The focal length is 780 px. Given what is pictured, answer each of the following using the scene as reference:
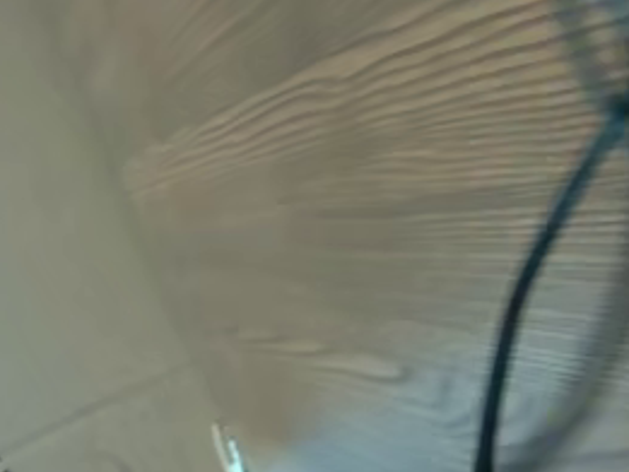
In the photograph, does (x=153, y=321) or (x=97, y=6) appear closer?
(x=97, y=6)

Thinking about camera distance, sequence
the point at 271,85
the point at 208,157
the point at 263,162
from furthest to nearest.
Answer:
the point at 208,157 → the point at 263,162 → the point at 271,85

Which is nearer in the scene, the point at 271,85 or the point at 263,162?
the point at 271,85

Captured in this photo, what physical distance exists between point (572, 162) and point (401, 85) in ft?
0.292

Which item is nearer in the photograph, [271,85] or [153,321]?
[271,85]

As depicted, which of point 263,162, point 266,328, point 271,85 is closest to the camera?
point 271,85

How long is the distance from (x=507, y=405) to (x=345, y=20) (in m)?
0.181

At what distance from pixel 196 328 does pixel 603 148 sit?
61.0cm

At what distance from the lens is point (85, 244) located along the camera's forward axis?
0.829 metres

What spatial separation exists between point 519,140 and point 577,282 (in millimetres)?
53

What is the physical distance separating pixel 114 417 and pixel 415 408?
19.67 inches

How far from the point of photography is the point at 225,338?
0.706 m

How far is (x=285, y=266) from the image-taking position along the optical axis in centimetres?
50.8

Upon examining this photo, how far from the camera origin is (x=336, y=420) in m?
0.541

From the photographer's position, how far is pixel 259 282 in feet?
1.853

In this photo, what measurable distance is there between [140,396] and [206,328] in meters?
0.149

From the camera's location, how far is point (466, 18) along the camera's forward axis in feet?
0.874

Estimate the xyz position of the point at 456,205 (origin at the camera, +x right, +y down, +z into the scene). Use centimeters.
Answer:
(5.7, -1.2, 31.7)

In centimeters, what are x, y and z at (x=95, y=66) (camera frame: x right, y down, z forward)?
(-20.8, -16.1, 73.4)

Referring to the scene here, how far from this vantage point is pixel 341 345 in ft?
1.577

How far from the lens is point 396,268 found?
0.382 metres

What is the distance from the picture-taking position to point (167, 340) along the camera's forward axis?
86.4 centimetres

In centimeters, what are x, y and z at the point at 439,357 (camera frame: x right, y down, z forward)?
(6.0, 5.8, 37.9)
